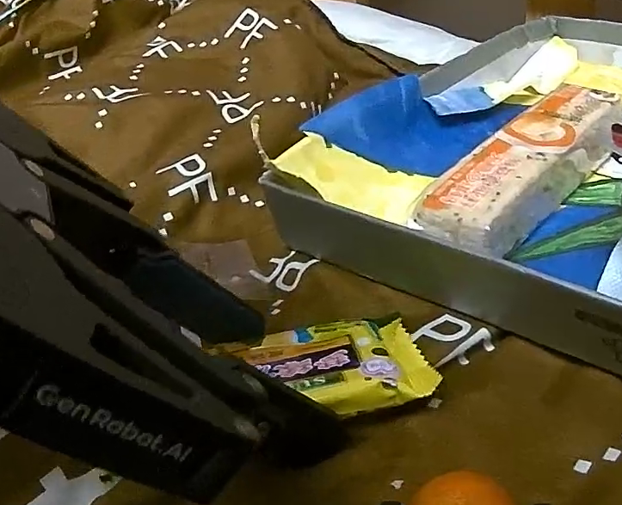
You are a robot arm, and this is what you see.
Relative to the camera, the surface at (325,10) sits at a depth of 457 millimetres.
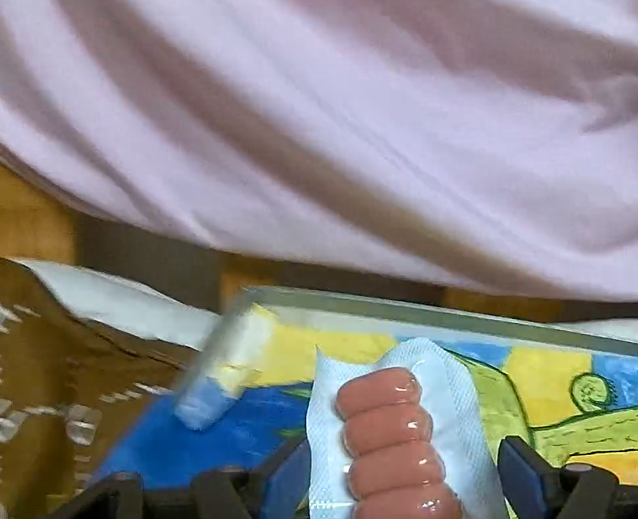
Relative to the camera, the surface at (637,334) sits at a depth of 344 millimetres.
